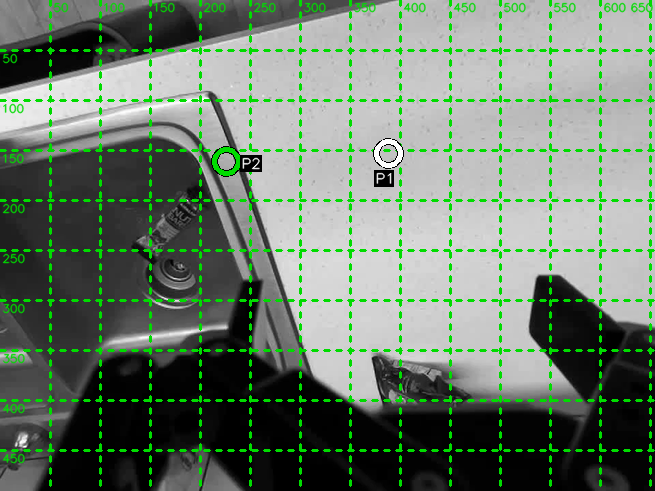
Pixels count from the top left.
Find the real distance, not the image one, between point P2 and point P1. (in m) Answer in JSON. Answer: {"answer_m": 0.180}
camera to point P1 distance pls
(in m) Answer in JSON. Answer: {"answer_m": 0.543}
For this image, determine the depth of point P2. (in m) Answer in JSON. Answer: {"answer_m": 0.551}
